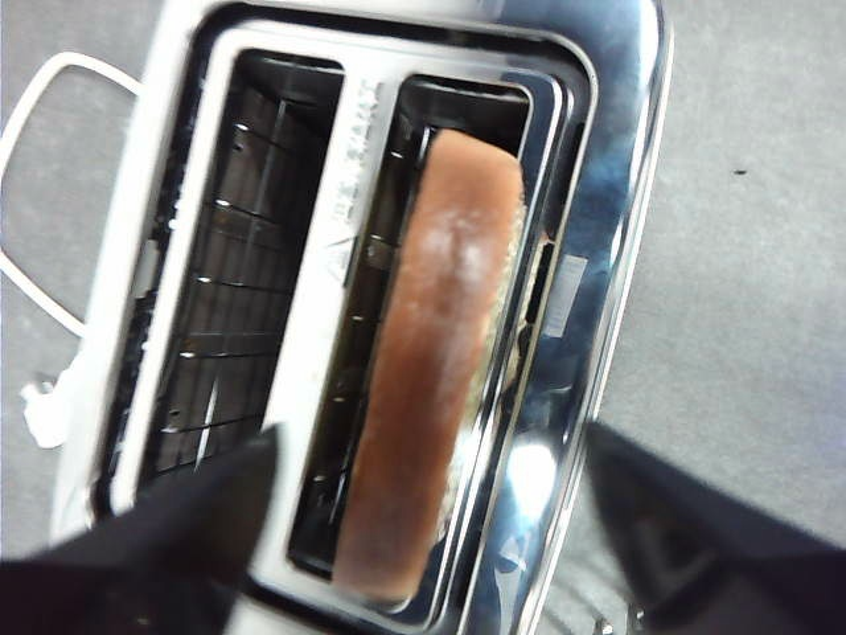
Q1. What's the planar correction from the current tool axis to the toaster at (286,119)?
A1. 54 millimetres left, 62 millimetres up.

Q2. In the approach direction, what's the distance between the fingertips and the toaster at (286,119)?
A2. Approx. 122 millimetres.

